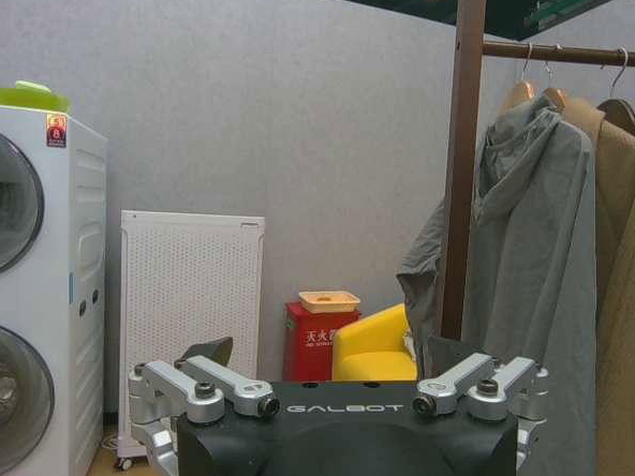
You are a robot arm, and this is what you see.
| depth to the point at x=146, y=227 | 163.0cm |
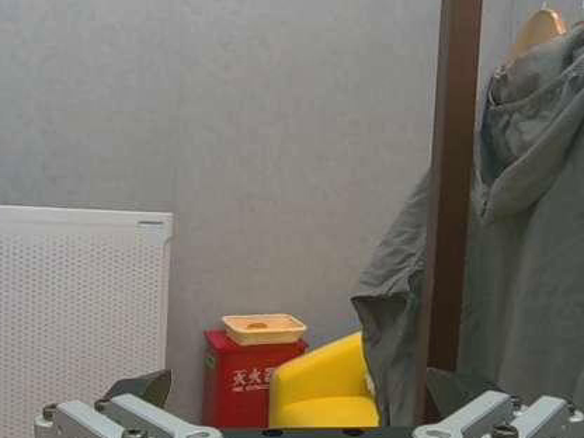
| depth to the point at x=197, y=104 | 207.4cm |
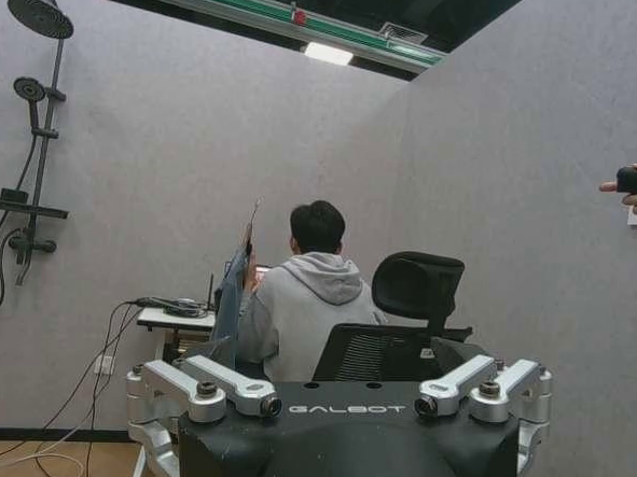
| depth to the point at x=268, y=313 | 130.6cm |
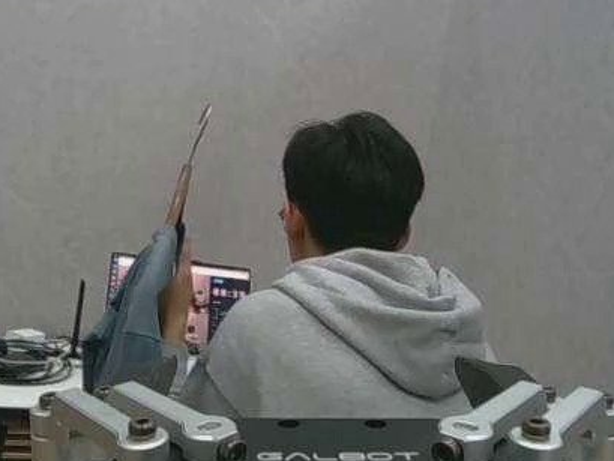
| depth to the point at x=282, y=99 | 172.2cm |
